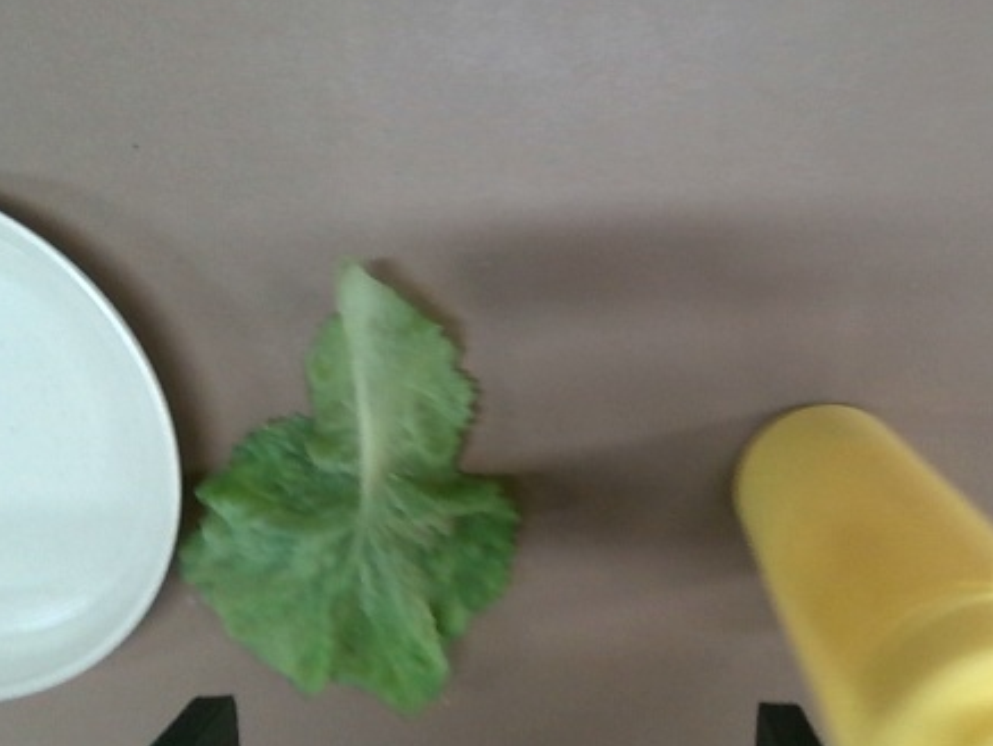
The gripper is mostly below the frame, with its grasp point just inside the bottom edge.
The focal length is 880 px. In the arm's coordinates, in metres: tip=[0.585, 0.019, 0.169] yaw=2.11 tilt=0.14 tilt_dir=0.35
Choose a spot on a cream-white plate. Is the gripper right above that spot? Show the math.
Cream-white plate: at (5, 462)
Where the gripper would land: (543, 447)
Error right in the picture ≈ -0.203 m
Error up in the picture ≈ -0.004 m
Picture right, in the arm's axes = (cos(yaw), sin(yaw)) = (cos(2.11), sin(2.11)) = (-0.513, 0.858)
Picture up, in the arm's axes = (-sin(yaw), cos(yaw)) = (-0.858, -0.513)
Move = error right × picture right + error up × picture up = -0.203 × (-0.513, 0.858) + (-0.004) × (-0.858, -0.513) = (0.108, -0.172) m
Target = tip + move = (0.585, 0.019) + (0.108, -0.172) = (0.693, -0.153) m
Length of the move = √(0.108² + (-0.172)²) = 0.203 m
Lined up (within 0.02 m)? 0.203 ≥ 0.02, so no
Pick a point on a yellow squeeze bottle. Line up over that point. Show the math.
Yellow squeeze bottle: at (985, 708)
Where the gripper would land: (543, 447)
Error right in the picture ≈ 0.093 m
Error up in the picture ≈ -0.002 m
Picture right, in the arm's axes = (cos(yaw), sin(yaw)) = (cos(2.11), sin(2.11)) = (-0.513, 0.858)
Picture up, in the arm's axes = (-sin(yaw), cos(yaw)) = (-0.858, -0.513)
Move = error right × picture right + error up × picture up = 0.093 × (-0.513, 0.858) + (-0.002) × (-0.858, -0.513) = (-0.046, 0.081) m
Target = tip + move = (0.585, 0.019) + (-0.046, 0.081) = (0.539, 0.100) m
Length of the move = √((-0.046)² + 0.081²) = 0.093 m
Lined up already (within 0.02 m)? 0.093 ≥ 0.02, so no
